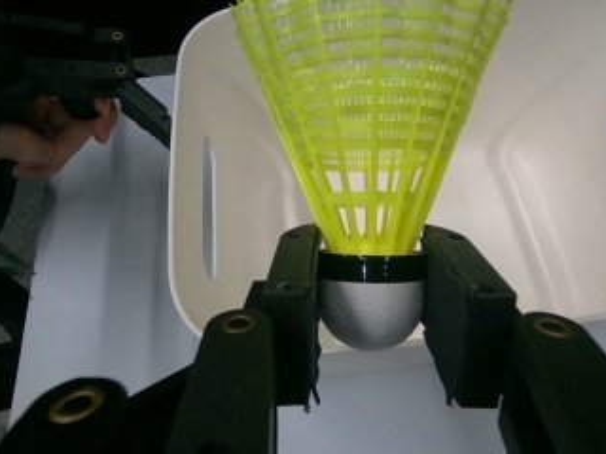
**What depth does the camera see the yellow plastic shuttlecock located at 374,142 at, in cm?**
I'd estimate 7.9 cm.

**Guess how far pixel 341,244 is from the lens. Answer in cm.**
9.1 cm, roughly.

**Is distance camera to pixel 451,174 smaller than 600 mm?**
Yes

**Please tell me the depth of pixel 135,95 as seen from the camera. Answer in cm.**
The camera is 22.7 cm from pixel 135,95.

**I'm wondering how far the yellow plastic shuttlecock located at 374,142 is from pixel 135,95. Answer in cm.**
Just about 18.8 cm.

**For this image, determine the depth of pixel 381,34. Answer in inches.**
It's roughly 2.8 in from the lens.

